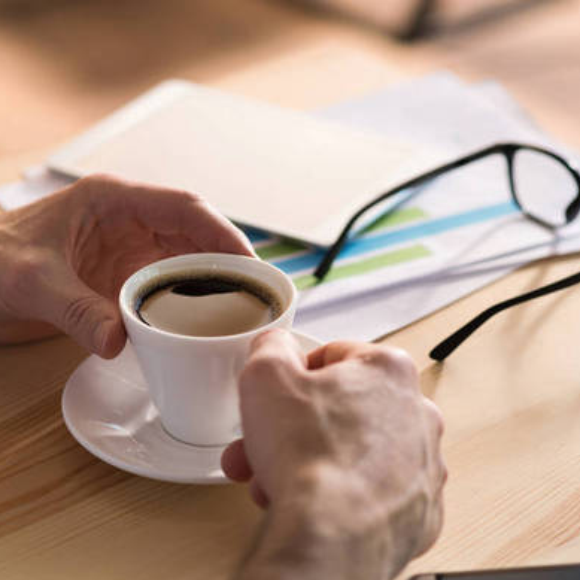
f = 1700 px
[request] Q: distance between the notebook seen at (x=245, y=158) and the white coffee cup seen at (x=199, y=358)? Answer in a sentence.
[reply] The distance of the notebook seen at (x=245, y=158) from the white coffee cup seen at (x=199, y=358) is about 24.8 centimetres.
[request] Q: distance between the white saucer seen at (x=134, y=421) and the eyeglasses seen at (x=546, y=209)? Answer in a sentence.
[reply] The distance of the white saucer seen at (x=134, y=421) from the eyeglasses seen at (x=546, y=209) is about 27.8 centimetres.
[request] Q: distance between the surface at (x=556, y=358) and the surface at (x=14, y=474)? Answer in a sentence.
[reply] The distance of the surface at (x=556, y=358) from the surface at (x=14, y=474) is about 25.7 centimetres.
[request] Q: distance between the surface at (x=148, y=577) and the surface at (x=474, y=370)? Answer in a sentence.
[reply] The distance of the surface at (x=148, y=577) from the surface at (x=474, y=370) is about 19.4 centimetres.
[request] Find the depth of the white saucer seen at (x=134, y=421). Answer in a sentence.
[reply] The white saucer seen at (x=134, y=421) has a depth from the camera of 74.5 centimetres.
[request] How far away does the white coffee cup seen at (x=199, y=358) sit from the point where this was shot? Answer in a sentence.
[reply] Looking through the camera, the white coffee cup seen at (x=199, y=358) is about 69.6 centimetres away.
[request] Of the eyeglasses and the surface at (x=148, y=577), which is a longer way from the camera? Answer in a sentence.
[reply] Of the two, the eyeglasses and the surface at (x=148, y=577), the farther is the eyeglasses.
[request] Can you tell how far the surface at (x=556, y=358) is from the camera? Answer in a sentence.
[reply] The surface at (x=556, y=358) is at a depth of 78.5 centimetres.
